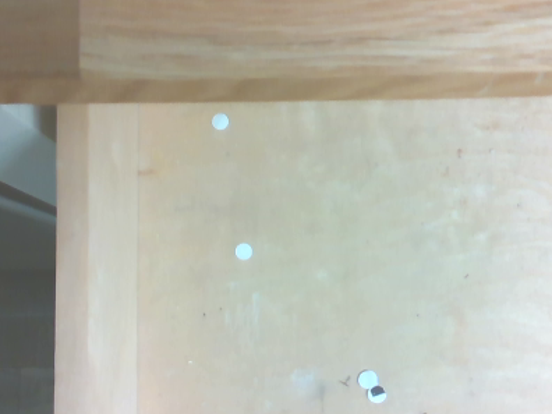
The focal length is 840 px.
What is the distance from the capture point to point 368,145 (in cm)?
38.4

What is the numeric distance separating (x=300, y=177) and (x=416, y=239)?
0.194 ft

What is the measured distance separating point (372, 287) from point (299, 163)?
0.214 ft

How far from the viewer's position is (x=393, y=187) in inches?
15.04

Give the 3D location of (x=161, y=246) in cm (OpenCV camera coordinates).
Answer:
(-5.1, 1.7, 37.8)

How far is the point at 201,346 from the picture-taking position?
0.372m

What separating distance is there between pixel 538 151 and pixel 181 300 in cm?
17.5

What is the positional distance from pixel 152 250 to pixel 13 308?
100.3cm

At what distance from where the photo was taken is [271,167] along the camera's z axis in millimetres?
382

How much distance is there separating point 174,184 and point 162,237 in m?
0.024

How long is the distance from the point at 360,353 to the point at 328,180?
0.079 meters

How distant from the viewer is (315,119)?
38.5 cm

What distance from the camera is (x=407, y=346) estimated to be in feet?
1.226

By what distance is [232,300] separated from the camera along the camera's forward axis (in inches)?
14.76

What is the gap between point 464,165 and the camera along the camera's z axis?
383mm

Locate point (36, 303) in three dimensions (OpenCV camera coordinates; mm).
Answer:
(-366, 148, 1308)

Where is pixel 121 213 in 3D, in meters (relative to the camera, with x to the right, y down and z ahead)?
(-0.063, 0.003, 0.346)

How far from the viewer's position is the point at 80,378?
286 millimetres
